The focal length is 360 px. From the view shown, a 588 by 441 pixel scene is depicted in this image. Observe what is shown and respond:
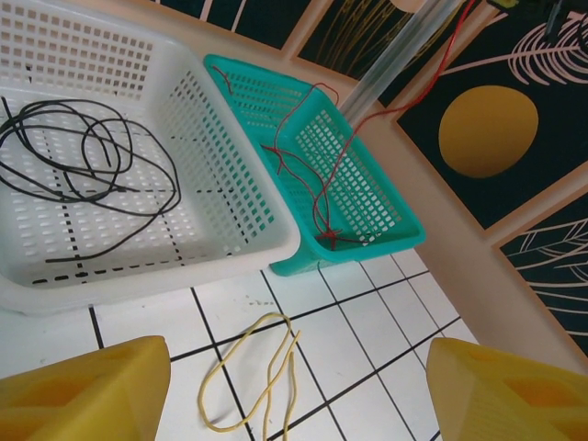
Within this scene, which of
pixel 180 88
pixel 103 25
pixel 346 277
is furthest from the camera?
pixel 346 277

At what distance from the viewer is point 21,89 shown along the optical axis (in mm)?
406

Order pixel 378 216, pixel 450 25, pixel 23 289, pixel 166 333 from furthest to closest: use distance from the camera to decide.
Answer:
pixel 450 25 > pixel 378 216 > pixel 166 333 > pixel 23 289

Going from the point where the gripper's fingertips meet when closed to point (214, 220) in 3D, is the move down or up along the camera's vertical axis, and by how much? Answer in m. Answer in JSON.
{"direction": "up", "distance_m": 0.037}

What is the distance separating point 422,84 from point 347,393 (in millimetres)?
652

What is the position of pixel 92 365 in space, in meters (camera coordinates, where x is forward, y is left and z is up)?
(0.074, 0.041, -0.029)

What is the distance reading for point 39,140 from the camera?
385 millimetres

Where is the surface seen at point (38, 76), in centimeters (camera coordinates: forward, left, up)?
(41.2, 29.1, 16.7)

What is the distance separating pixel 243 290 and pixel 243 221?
82 mm

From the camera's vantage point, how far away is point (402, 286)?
0.624 metres

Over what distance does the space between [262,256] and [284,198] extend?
0.304 ft

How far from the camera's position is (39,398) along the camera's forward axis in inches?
2.64

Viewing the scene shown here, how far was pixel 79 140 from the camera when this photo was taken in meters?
0.414

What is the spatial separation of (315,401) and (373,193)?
1.104 feet

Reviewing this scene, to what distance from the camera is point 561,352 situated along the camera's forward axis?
0.628 m

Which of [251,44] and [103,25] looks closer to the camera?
[103,25]

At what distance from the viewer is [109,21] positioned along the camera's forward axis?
1.367ft

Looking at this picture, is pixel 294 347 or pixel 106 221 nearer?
pixel 106 221

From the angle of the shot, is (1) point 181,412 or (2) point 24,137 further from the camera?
(2) point 24,137

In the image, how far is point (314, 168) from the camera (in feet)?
2.184

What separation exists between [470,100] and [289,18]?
1.265 feet

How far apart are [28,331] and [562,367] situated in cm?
77.9

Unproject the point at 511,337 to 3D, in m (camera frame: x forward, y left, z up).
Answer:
(0.681, -0.414, -0.218)

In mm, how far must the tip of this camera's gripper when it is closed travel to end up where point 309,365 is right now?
344

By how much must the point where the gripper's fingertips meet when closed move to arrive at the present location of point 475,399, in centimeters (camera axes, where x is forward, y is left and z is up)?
(-2.1, -3.5, -0.1)

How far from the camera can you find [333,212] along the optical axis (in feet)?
2.059

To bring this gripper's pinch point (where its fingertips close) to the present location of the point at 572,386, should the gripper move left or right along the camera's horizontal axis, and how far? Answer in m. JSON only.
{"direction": "right", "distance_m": 0.051}
